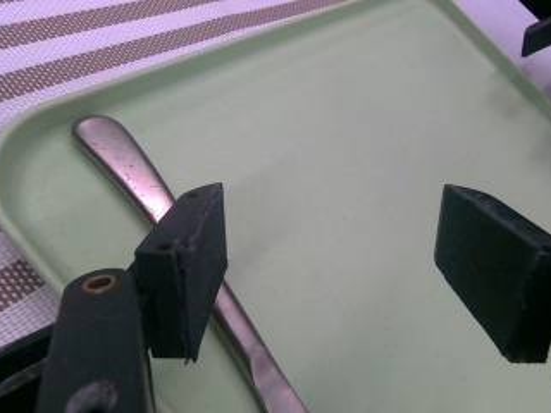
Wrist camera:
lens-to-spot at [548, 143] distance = 306 mm
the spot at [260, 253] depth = 154 mm
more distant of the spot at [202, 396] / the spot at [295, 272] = the spot at [295, 272]
